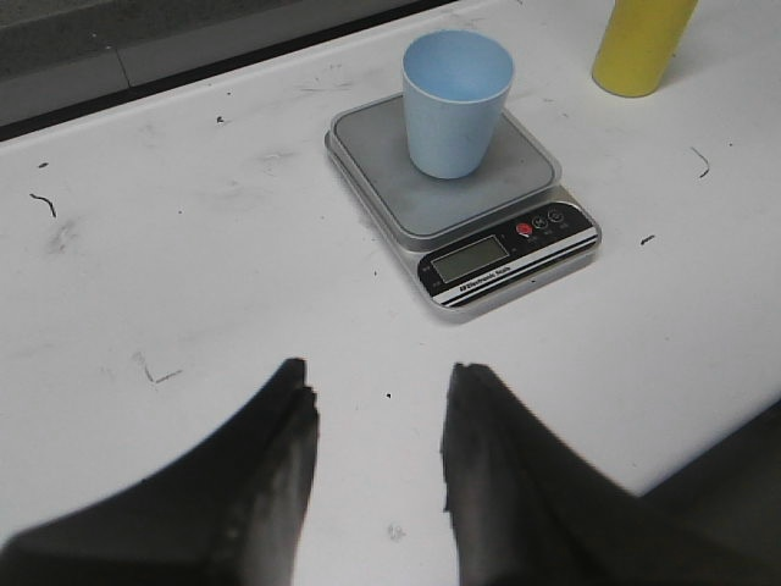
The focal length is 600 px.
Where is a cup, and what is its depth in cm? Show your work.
Pixel: (457, 70)
Endpoints: (458, 31), (458, 177)
Size in the image = 177 - 31 = 146 px
True size: about 10.0 cm
Depth = focal length * true size / size in the image = 600 * 10.0 / 146 = 41.1 cm
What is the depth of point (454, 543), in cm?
33.2
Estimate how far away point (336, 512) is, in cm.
34.4
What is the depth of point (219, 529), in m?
0.065
